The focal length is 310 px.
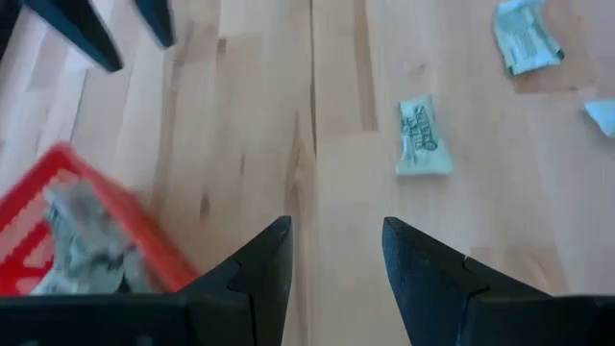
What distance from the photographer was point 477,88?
203mm

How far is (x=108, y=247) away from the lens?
0.186 m

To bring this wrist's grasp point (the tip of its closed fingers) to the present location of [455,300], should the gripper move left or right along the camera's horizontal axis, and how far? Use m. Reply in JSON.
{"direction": "right", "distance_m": 0.019}

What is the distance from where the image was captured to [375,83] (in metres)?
0.222

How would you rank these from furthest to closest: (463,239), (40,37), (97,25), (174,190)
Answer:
1. (40,37)
2. (174,190)
3. (463,239)
4. (97,25)

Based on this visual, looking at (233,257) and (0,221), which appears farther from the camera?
(0,221)

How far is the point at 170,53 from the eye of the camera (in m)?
0.285

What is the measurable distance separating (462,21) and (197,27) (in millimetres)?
225

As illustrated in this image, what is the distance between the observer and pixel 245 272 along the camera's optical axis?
67 mm

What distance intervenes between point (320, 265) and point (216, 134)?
12.9 centimetres

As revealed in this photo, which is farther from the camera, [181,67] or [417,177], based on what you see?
[181,67]

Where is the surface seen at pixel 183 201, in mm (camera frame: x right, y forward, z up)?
(-94, 231, -19)

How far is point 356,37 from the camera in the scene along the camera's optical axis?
23.9 cm

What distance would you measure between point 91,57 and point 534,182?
24.1 cm

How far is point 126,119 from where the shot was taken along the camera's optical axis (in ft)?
0.891

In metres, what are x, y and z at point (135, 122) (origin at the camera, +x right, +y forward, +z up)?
(-0.152, 0.268, 0.046)

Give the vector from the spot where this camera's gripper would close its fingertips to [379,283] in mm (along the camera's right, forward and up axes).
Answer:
(30, 70, -43)

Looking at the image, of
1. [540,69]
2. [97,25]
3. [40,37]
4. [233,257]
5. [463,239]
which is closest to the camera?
[233,257]

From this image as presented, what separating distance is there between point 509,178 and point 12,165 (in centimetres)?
40.9

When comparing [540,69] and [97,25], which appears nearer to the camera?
[97,25]

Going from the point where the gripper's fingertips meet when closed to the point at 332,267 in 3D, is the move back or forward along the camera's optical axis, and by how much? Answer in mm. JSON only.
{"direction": "forward", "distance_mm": 79}

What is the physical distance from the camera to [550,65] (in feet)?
0.641

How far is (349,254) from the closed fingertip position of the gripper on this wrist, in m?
0.086

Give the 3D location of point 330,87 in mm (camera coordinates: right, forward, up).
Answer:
(15, 231, 65)

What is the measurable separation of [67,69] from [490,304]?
0.403 metres

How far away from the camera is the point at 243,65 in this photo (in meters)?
0.258

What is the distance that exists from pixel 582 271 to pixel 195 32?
0.331m
